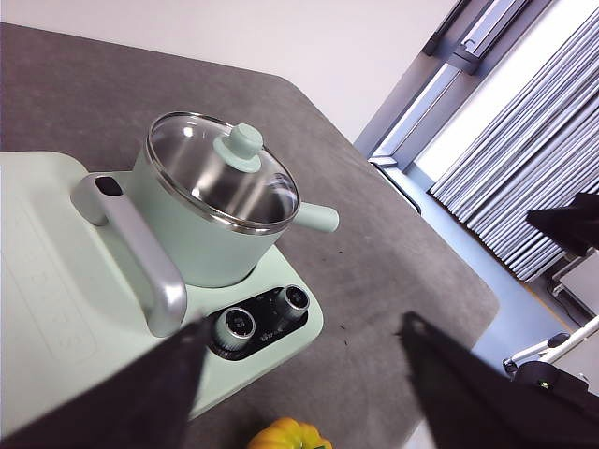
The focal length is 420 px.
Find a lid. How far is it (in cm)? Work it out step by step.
Position in the image: (217, 164)
Opposite edges: (149, 136), (298, 204)
Size in pixels = √((298 − 149)² + (204 − 136)²) = 164 px
Actual size ≈ 15.5 cm
Depth = focal length × actual size / size in pixels = 420 × 15.5 / 164 = 39.7 cm
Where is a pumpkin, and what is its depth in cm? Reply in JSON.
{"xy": [285, 434], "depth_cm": 34.6}
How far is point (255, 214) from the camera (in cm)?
39.3
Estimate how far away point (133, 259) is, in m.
0.308
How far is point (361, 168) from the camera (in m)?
0.993
